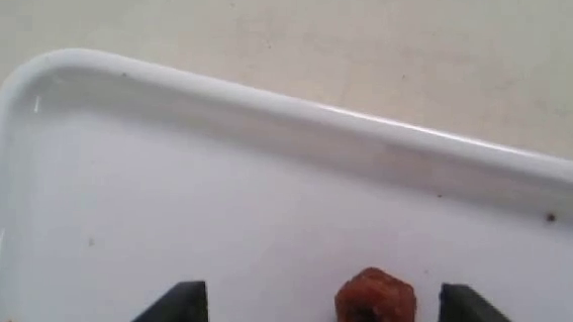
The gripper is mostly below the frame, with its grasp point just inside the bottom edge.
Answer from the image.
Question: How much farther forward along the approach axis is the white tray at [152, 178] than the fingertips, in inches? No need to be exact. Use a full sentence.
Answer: Moving straight along its axis, the tool tip reaches the level of the white tray at [152, 178] after 3 inches.

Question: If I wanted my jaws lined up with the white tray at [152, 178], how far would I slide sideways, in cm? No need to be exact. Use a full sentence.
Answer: The left-right offset of the white tray at [152, 178] with respect to the end effector is 6 centimeters to the left.

